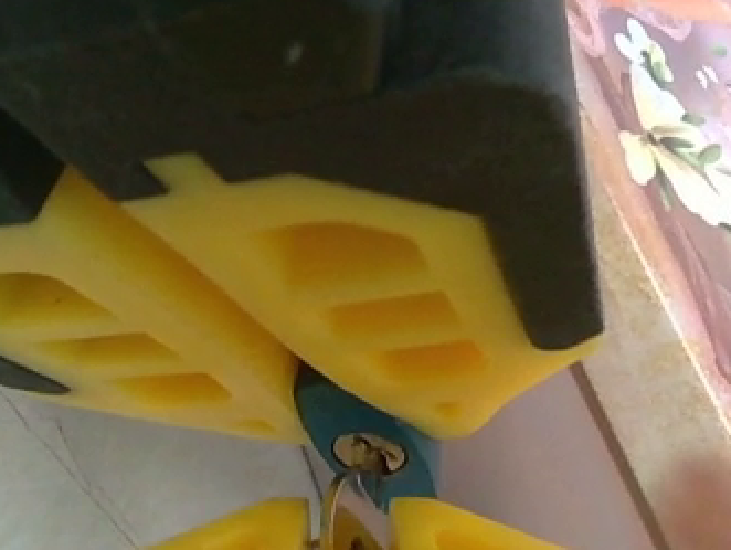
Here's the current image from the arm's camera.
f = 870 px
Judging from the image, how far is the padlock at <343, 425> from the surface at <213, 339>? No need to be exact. 2 cm
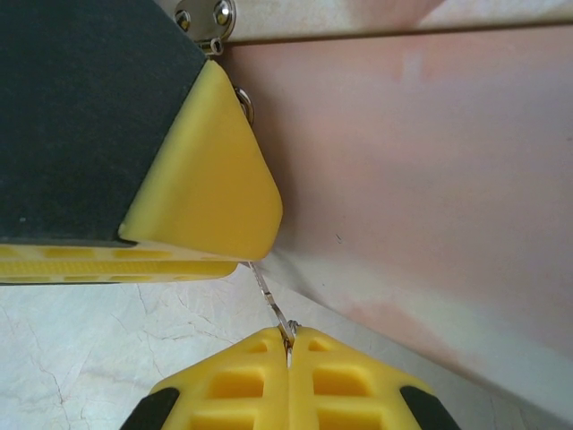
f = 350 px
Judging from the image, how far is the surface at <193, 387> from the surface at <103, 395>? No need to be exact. 18 cm
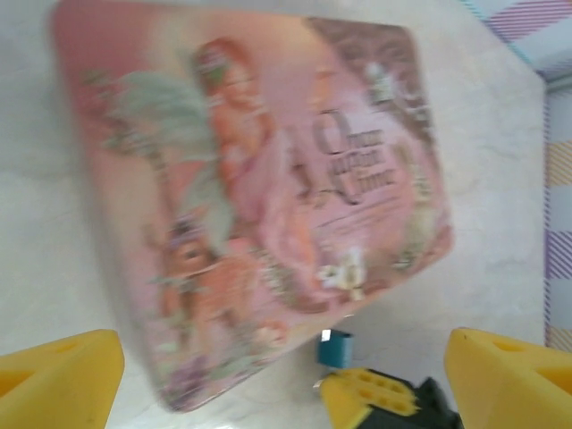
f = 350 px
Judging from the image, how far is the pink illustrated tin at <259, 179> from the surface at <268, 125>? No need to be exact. 3 cm
